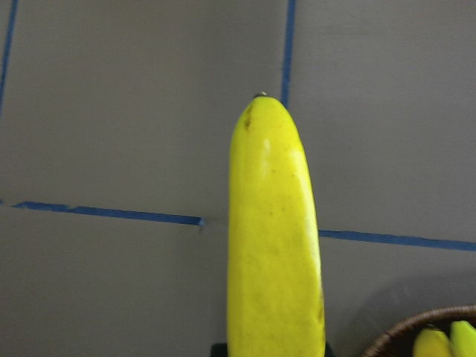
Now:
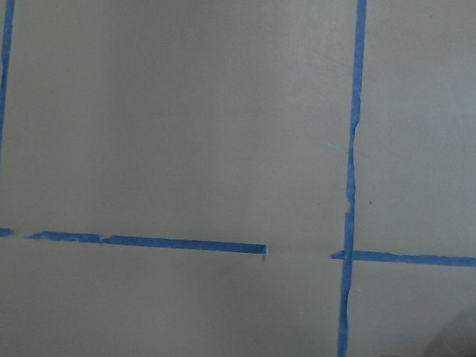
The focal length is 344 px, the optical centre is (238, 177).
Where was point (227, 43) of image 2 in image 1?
[178, 46]
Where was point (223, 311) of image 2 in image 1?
[163, 274]
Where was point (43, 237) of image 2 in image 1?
[24, 206]
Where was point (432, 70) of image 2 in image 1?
[356, 63]
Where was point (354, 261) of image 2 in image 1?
hidden
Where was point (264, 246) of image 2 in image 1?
[200, 218]
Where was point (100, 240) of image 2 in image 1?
[68, 209]
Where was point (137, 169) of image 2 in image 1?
[100, 151]
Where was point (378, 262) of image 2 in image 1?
hidden
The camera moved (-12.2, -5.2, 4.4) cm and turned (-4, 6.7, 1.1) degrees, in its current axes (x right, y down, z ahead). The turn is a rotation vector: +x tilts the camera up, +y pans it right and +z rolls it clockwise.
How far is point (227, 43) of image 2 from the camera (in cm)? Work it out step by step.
Same point in image 1: (178, 46)
Lens distortion: small
With the camera's turn undone = (178, 46) rotated by (4, -6.7, -1.1) degrees = (130, 15)
Shift in x = 130 - 227 = -97 px
Pixels from centre = 130 - 238 = -108 px
Depth = (focal length × move right - pixels from centre × move ahead) / shift = (344 × (-12.2) - (-108) × 4.4) / (-97) = (-4196.8 - (-475.2)) / (-97) = -3721.6 / (-97) = 38.4 cm
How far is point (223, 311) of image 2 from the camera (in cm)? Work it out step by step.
Same point in image 1: (163, 274)
Lens distortion: small
With the camera's turn undone = (163, 274) rotated by (4, -6.7, -1.1) degrees = (123, 253)
Shift in x = 123 - 223 = -100 px
Pixels from centre = 123 - 238 = -115 px
Depth = (focal length × move right - pixels from centre × move ahead) / shift = (344 × (-12.2) - (-115) × 4.4) / (-100) = (-4196.8 - (-506)) / (-100) = -3690.8 / (-100) = 36.9 cm
